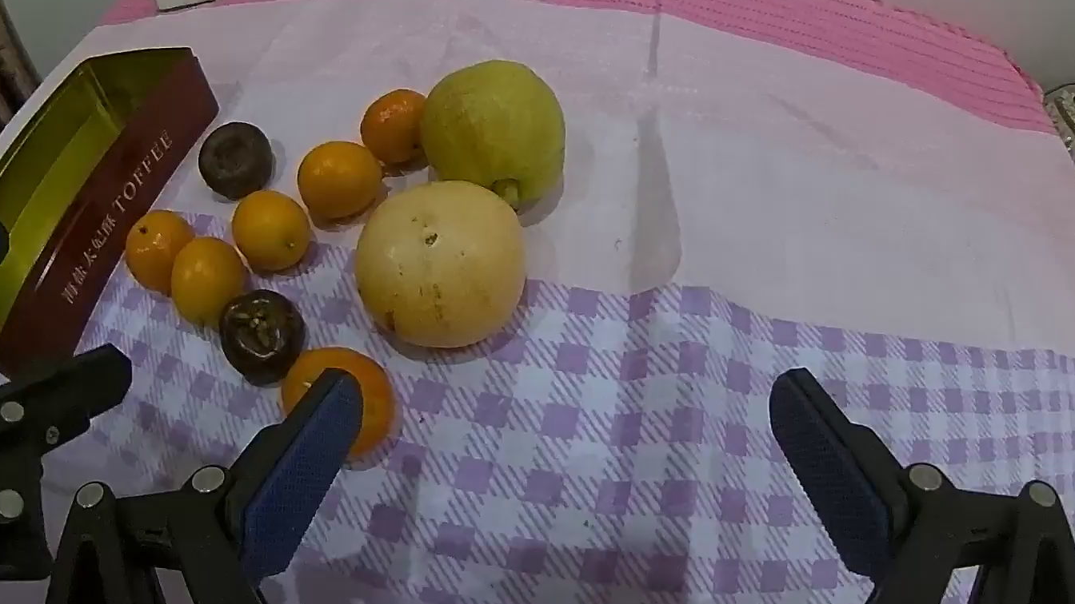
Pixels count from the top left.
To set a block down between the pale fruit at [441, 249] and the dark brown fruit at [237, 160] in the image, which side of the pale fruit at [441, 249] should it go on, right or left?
Left
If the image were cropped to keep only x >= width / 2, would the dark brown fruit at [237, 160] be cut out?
Yes
